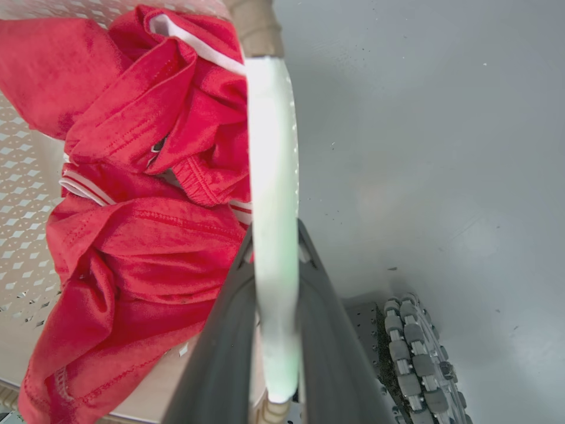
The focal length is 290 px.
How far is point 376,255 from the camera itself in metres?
0.426

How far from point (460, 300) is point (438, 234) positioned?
115 millimetres

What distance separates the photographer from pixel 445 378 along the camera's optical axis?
0.328 meters

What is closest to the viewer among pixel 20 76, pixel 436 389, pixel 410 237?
pixel 20 76

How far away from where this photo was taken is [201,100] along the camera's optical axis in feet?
0.609

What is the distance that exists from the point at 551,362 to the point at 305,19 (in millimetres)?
603

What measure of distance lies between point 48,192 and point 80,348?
0.588 ft

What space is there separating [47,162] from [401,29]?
15.39 inches

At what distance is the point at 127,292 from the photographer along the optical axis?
0.198m

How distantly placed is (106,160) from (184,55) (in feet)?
0.284

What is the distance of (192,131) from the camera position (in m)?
0.187

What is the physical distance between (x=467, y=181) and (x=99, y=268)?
397 mm

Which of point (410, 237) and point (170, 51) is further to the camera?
point (410, 237)

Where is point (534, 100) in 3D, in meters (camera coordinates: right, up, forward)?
(0.278, 0.123, 0.319)

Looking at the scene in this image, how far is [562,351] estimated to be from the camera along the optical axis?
1.408 feet

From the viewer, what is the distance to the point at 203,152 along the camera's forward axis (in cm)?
19.8

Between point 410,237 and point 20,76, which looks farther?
point 410,237

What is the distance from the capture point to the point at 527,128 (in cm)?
32.9

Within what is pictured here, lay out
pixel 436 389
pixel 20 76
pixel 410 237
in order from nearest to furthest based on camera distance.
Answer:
1. pixel 20 76
2. pixel 436 389
3. pixel 410 237

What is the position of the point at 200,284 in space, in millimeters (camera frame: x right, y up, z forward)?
(-57, -50, 199)

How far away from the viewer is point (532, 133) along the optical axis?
0.330m

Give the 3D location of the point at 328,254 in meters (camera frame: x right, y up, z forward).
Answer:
(0.067, -0.062, 0.441)
